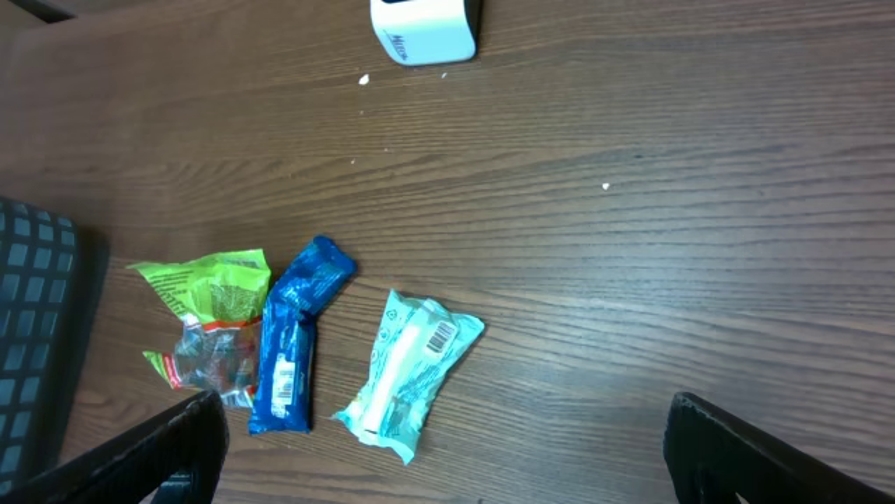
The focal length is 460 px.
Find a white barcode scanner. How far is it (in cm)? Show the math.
Location: (427, 28)
Endpoints: (376, 32), (477, 32)
Size in the image = 477 - 376 = 101 px
True size ≈ 9.2 cm
Depth = focal length · true size / size in the image = 460 · 9.2 / 101 = 41.9 cm
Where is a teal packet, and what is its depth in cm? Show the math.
Location: (427, 335)
Endpoints: (372, 444), (439, 304)
Size in the image = √((439 - 372)² + (444 - 304)²) = 155 px
True size ≈ 12.0 cm
Depth = focal length · true size / size in the image = 460 · 12.0 / 155 = 35.6 cm
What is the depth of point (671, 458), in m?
0.092
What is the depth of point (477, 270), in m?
0.382
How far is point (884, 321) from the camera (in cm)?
27.6
